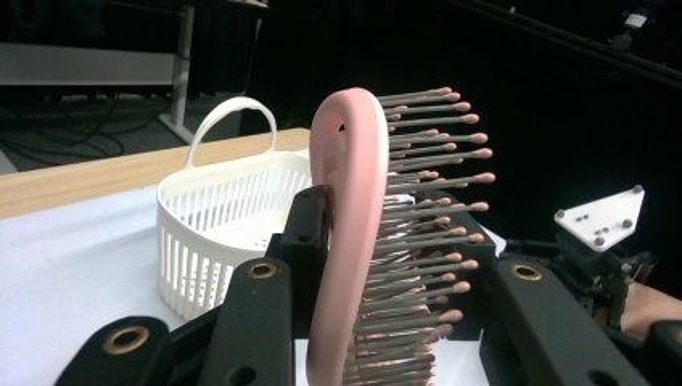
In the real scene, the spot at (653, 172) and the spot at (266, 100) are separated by 1468 millimeters, point to point.
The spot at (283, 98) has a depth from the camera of 1646 millimeters.
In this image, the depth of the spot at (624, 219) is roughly 298 millimeters.
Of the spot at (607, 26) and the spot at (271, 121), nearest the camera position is the spot at (271, 121).
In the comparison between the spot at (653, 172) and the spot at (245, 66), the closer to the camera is the spot at (653, 172).
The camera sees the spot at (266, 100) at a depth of 1642 millimeters.
